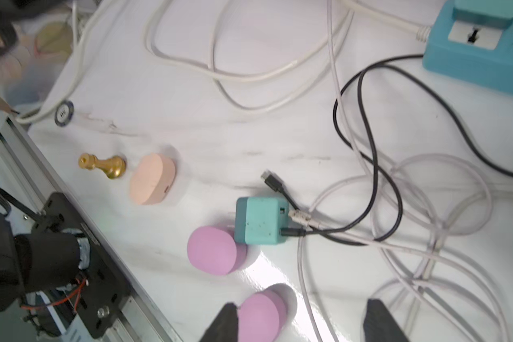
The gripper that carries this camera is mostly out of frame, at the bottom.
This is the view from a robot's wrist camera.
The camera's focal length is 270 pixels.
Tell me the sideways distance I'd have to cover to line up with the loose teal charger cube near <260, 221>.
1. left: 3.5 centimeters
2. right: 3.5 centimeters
1. left: 3.5 centimeters
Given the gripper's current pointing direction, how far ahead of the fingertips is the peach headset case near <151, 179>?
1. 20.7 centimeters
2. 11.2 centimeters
1. 20.7 centimeters
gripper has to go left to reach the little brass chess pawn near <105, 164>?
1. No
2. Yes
2. Yes
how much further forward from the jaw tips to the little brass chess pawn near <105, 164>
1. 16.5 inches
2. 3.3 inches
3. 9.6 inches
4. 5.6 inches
3. 9.6 inches
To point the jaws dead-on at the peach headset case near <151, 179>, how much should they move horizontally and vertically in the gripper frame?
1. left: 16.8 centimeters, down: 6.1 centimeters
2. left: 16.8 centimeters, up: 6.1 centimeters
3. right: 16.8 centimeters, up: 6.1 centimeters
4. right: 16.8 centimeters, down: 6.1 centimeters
1. left: 16.8 centimeters, down: 6.1 centimeters
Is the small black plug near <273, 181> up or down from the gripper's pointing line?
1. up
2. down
2. down
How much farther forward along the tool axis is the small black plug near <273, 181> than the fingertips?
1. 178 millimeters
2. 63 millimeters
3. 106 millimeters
1. 178 millimeters
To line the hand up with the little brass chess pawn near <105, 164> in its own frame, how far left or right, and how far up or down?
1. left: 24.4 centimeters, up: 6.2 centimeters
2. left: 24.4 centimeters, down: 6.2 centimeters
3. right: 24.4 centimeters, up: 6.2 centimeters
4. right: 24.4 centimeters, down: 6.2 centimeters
2. left: 24.4 centimeters, down: 6.2 centimeters
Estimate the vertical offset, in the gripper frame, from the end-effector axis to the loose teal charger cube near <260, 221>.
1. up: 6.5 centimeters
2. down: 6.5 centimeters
2. down: 6.5 centimeters
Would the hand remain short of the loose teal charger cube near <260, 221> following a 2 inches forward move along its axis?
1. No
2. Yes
2. Yes
